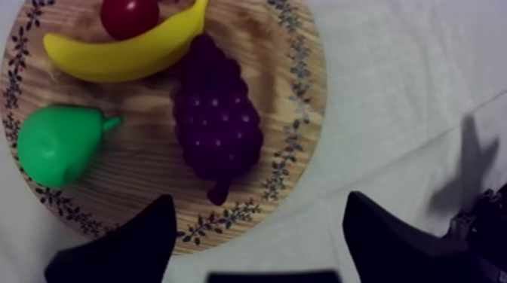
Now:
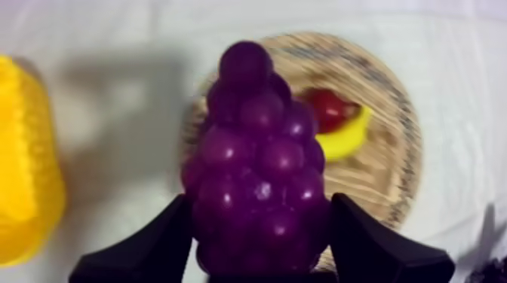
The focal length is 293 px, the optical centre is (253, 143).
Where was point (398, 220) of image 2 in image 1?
[303, 149]
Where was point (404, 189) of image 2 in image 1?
[302, 100]
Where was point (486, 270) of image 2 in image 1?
[477, 206]
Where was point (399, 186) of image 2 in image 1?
[292, 97]
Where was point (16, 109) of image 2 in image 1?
out of view
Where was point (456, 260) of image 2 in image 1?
[430, 196]
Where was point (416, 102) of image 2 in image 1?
out of view
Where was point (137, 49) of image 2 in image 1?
out of view
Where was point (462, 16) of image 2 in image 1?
out of view
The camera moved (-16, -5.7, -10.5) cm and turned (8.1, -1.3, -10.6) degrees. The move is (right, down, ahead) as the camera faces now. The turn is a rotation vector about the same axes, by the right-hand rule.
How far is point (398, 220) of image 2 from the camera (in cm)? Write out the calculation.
In image 1: (303, 149)
Lens distortion: too large to triangulate
Estimated depth ~ 37.3 cm
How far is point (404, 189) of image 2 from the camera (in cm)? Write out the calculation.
In image 1: (302, 100)
Lens distortion: too large to triangulate
Estimated depth ~ 37.1 cm
